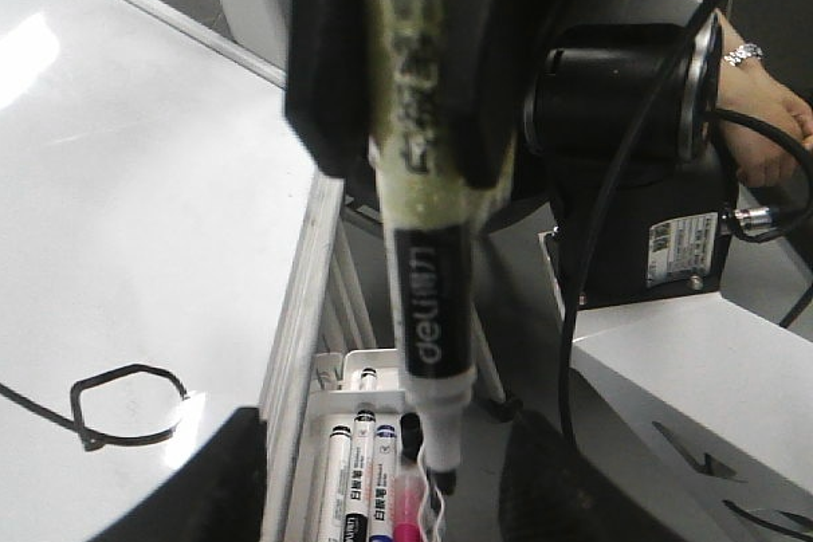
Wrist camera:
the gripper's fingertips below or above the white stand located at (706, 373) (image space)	below
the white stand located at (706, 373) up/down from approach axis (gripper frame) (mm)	123 down
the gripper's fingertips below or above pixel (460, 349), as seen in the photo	below
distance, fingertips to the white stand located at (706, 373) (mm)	333
